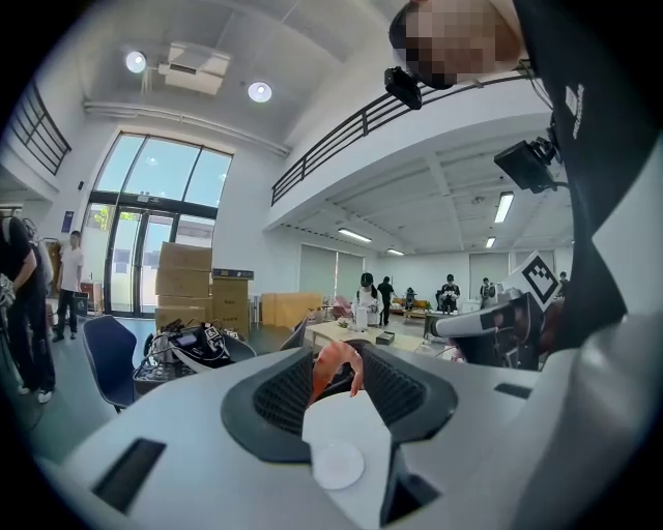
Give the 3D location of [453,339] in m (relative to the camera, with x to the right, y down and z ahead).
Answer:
(0.160, 0.099, 0.170)

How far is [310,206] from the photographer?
8.251ft

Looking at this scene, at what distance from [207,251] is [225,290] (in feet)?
2.173

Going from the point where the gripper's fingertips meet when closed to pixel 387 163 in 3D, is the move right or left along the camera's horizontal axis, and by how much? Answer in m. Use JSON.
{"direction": "right", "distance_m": 0.549}

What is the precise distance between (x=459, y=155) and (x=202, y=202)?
4980 millimetres

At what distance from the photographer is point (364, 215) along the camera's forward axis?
3262mm

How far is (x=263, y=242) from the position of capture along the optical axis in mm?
3806

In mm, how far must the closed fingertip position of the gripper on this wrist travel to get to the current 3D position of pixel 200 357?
795

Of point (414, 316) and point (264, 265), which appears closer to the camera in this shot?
point (264, 265)

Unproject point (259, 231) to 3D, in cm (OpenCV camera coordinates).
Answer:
(-194.0, -90.0, 373.1)

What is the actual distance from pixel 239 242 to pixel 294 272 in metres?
1.678

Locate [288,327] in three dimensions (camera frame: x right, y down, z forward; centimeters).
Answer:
(-119.2, 159.0, 376.7)

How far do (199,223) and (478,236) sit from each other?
731.8 cm

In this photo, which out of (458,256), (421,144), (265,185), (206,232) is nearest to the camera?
(421,144)

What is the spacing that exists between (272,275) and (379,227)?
10.026 ft

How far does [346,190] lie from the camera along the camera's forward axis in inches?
94.83

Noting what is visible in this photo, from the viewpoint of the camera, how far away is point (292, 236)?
4368mm

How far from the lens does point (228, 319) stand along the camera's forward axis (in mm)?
2086

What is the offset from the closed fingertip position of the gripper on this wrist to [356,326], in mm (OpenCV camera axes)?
(281, 742, 1843)

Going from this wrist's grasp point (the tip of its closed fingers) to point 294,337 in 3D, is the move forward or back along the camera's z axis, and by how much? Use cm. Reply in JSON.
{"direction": "forward", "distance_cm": 84.7}

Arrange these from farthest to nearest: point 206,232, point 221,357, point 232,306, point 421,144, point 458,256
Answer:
point 458,256 → point 206,232 → point 232,306 → point 421,144 → point 221,357

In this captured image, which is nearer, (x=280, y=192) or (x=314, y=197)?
(x=314, y=197)

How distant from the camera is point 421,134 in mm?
1053

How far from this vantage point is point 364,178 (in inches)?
67.52

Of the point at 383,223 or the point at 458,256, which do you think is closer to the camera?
the point at 383,223

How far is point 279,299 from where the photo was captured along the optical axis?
3.870 m

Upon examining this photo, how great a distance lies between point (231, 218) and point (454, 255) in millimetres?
6771
